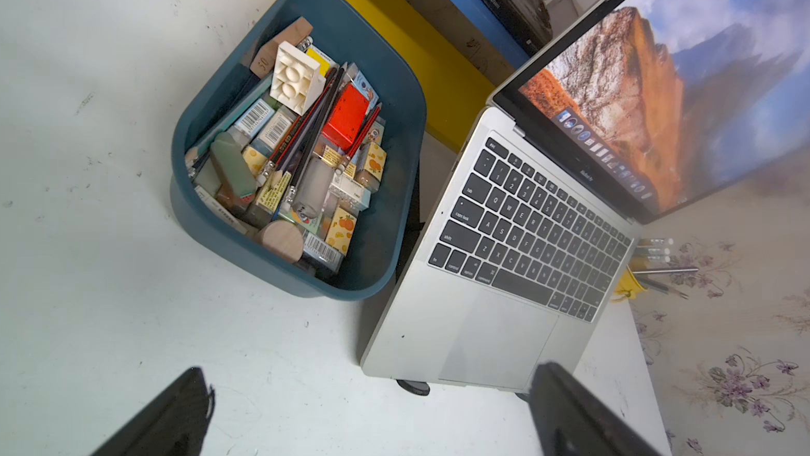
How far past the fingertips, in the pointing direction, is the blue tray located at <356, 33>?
30.7cm
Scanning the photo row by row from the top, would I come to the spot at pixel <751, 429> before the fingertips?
no
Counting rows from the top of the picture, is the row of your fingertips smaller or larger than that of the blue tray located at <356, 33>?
larger
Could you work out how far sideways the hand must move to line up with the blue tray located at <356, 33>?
left by 1.8cm
